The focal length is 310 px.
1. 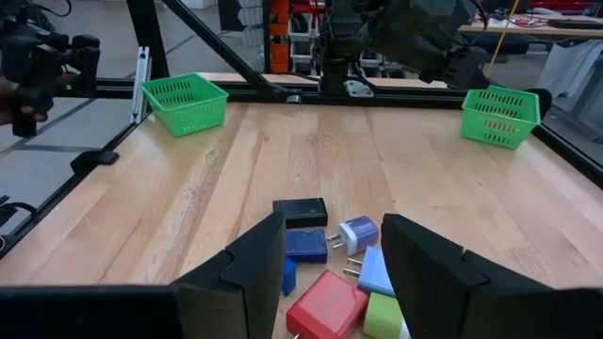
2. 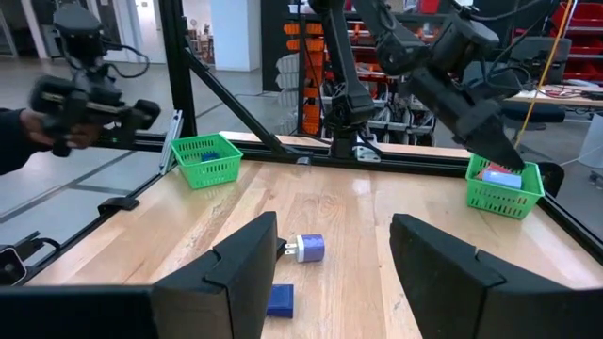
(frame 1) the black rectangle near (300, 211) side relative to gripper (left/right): left
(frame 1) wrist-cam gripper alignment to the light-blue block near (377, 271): right by 5.5 centimetres, then down by 12.2 centimetres
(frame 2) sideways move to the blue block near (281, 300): left by 3.5 centimetres
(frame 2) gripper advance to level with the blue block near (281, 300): 16.0 centimetres
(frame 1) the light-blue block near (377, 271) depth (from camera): 27.0 centimetres
